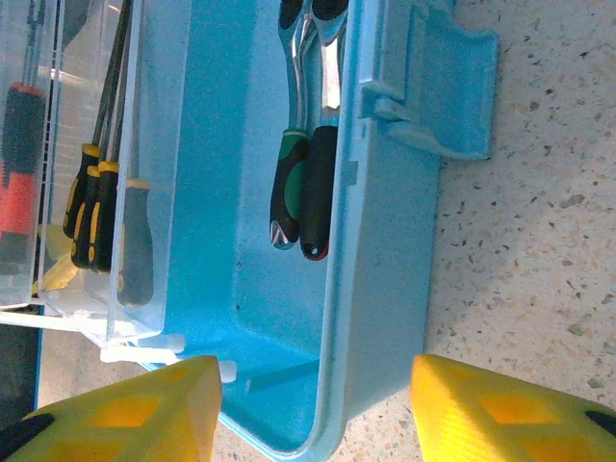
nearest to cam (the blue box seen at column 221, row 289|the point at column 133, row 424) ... The point at column 133, row 424.
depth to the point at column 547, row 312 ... 13 cm.
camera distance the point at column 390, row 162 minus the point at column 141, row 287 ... -4 cm.
